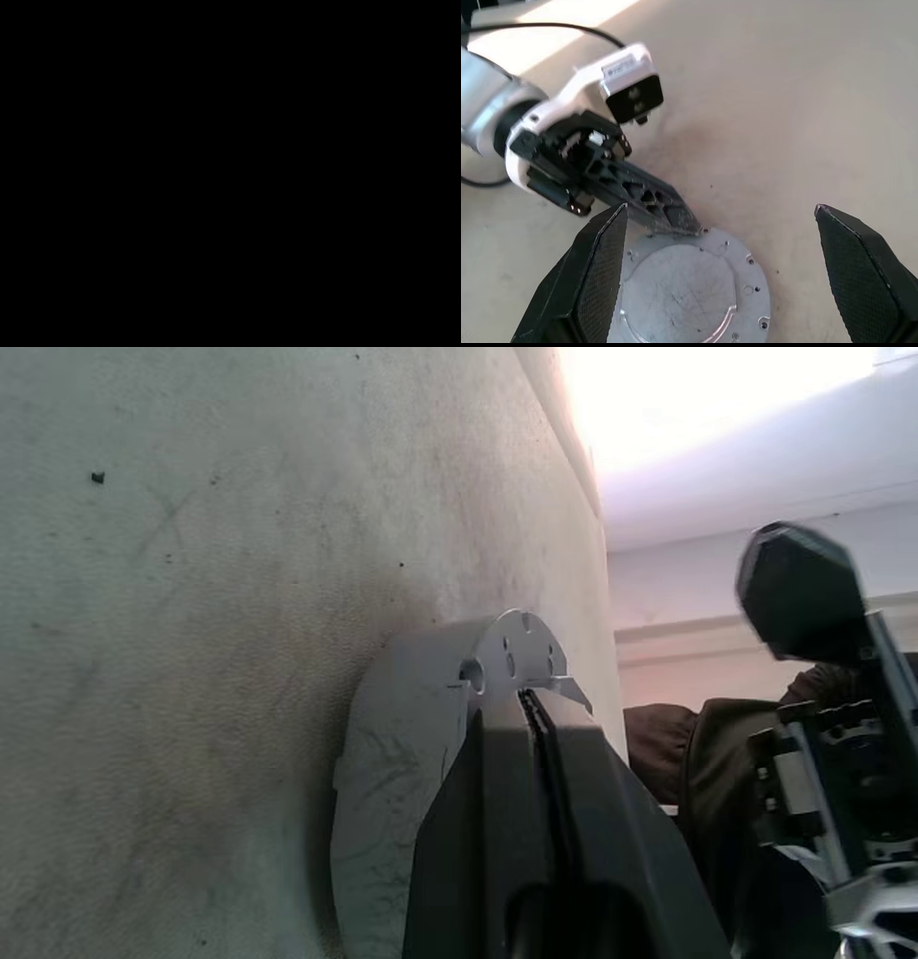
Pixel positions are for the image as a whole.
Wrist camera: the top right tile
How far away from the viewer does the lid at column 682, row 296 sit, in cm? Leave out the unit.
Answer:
16.5
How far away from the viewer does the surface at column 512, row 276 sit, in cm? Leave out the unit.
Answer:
19.5
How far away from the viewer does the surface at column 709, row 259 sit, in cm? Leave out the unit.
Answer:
17.4
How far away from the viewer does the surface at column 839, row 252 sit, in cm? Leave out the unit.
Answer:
8.6
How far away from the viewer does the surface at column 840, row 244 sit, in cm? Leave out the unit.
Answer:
8.5
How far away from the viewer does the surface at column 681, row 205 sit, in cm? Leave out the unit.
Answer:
17.4
